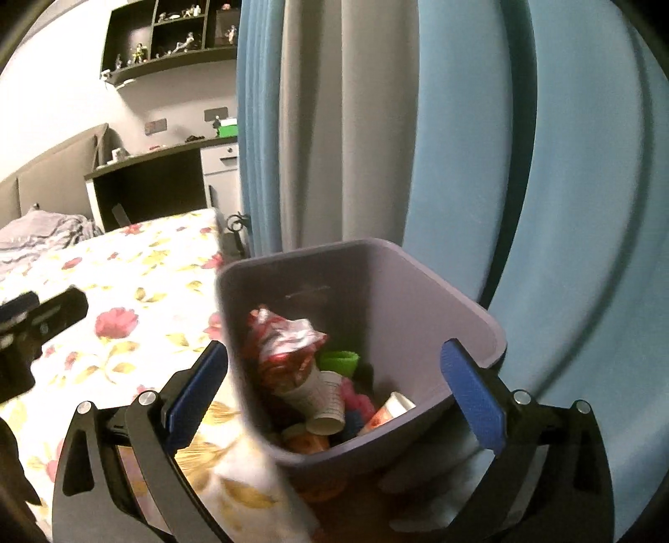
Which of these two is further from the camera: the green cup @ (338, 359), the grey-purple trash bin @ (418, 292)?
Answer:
The green cup, by depth.
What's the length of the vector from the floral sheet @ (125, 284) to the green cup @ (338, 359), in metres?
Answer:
Straight line: 0.370 m.
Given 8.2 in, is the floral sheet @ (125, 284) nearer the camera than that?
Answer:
No
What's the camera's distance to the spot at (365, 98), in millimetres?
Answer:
It's 279 mm away.
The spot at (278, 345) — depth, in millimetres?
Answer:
Around 233 mm.
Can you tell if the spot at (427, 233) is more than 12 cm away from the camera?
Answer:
Yes
